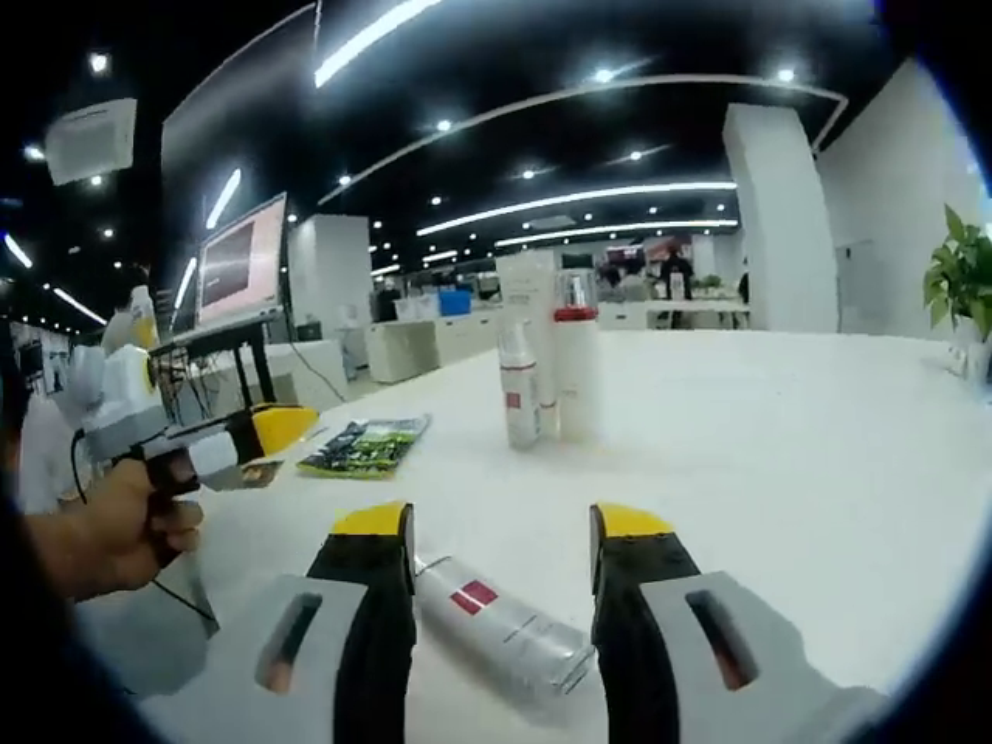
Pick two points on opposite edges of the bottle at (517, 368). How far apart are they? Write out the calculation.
Real span ≈ 12.4 cm
Edge pixels: (514, 321), (524, 449)
Apparent span = √((524 - 514)² + (449 - 321)²) = 128 px
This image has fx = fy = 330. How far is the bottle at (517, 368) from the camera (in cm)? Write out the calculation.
Distance = focal length × real span / apparent span = 330 × 12.4 / 128 = 32.0 cm
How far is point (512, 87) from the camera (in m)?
2.060
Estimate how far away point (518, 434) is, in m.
0.311
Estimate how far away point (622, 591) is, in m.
0.060
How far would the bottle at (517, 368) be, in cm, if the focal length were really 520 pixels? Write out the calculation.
Distance = focal length × real span / apparent span = 520 × 12.4 / 128 = 50.4 cm
